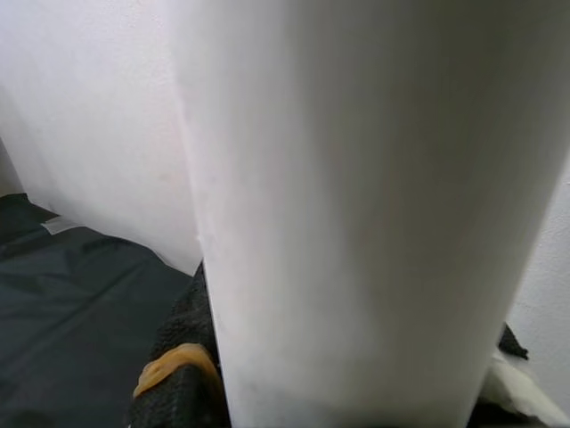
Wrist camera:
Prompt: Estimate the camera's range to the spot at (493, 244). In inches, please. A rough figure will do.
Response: 2 inches

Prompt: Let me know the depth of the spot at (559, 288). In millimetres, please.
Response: 204 millimetres

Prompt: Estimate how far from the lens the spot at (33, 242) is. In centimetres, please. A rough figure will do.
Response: 43 centimetres

